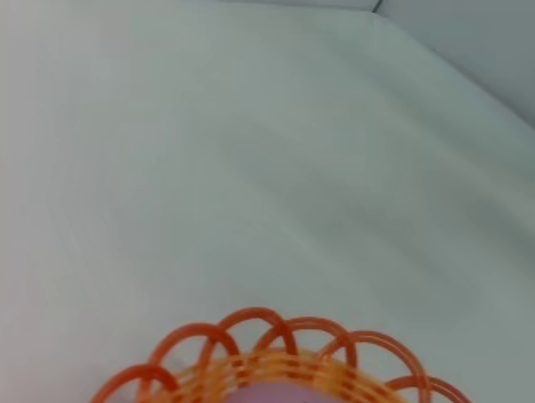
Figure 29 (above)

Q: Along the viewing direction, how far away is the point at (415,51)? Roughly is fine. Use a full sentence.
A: In this image, the depth of the point at (415,51) is roughly 898 millimeters.
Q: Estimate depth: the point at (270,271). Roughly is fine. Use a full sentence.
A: Relative to the camera, the point at (270,271) sits at a depth of 456 millimeters.
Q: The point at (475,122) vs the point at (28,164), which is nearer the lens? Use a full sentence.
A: In the depth comparison of the point at (475,122) and the point at (28,164), the closer one is the point at (28,164).
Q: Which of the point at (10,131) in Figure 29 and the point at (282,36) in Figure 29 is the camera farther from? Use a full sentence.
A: As for the point at (10,131) in Figure 29 and the point at (282,36) in Figure 29, the farther away is the point at (282,36) in Figure 29.
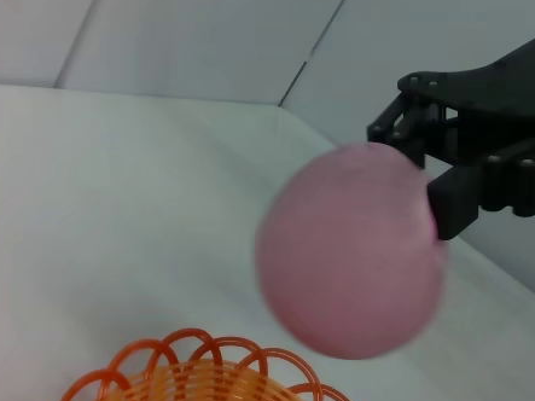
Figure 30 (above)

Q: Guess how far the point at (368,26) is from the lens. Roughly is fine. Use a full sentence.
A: The distance from the camera to the point at (368,26) is 922 millimeters.
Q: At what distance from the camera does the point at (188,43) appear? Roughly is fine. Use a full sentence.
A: Looking through the camera, the point at (188,43) is about 704 millimeters away.
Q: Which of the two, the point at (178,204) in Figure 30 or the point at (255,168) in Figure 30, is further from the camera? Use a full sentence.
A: Of the point at (178,204) in Figure 30 and the point at (255,168) in Figure 30, the one farther from the camera is the point at (255,168) in Figure 30.
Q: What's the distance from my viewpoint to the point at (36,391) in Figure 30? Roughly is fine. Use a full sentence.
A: The camera is separated from the point at (36,391) in Figure 30 by 317 millimeters.
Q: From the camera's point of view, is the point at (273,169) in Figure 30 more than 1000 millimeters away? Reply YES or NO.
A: NO
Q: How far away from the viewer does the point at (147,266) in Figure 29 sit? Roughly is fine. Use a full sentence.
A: Looking through the camera, the point at (147,266) in Figure 29 is about 412 millimeters away.
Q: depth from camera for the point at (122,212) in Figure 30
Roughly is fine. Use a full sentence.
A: As far as I can tell, the point at (122,212) in Figure 30 is 492 millimeters from the camera.
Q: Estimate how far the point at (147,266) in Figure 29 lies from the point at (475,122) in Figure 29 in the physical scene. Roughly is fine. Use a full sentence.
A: The point at (475,122) in Figure 29 and the point at (147,266) in Figure 29 are 466 millimeters apart.
